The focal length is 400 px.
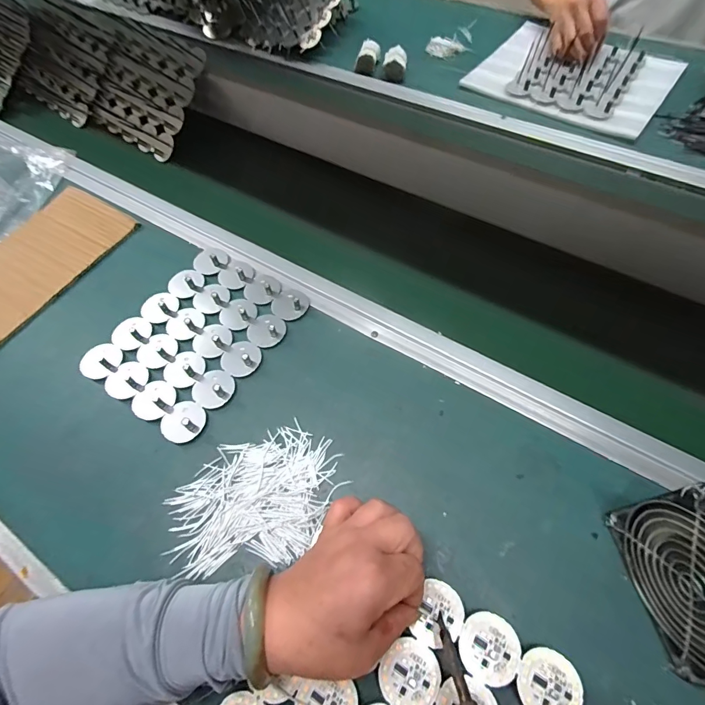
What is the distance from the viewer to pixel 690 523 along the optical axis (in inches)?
10.63

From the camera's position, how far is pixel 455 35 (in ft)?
2.77

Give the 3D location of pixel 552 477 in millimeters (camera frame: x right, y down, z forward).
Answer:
(188, 117, 374)

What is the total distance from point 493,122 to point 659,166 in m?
0.26

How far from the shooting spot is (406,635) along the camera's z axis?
1.014ft

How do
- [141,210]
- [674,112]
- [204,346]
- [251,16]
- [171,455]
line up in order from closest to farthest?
[171,455]
[204,346]
[141,210]
[674,112]
[251,16]

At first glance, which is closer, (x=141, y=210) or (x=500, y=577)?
(x=500, y=577)

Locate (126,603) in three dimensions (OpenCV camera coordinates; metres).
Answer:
(-0.159, 0.176, 0.280)

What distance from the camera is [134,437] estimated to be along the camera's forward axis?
41.6cm

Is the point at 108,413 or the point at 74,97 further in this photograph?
the point at 74,97

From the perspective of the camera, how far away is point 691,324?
2.058 feet

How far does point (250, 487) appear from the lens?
0.38 metres

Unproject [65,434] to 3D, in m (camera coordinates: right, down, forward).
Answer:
(-0.306, 0.087, 0.425)

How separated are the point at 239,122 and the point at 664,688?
86.0 centimetres

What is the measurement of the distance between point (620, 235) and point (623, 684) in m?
0.59

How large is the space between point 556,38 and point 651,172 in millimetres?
334

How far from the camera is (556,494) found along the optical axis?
0.37 meters

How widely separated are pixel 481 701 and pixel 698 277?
0.62 meters

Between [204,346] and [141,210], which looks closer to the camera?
[204,346]

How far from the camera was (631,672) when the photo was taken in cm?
30.4

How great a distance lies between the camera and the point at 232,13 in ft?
2.90

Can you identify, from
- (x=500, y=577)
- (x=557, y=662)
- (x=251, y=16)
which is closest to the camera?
(x=557, y=662)

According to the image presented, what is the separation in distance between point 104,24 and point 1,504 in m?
0.76
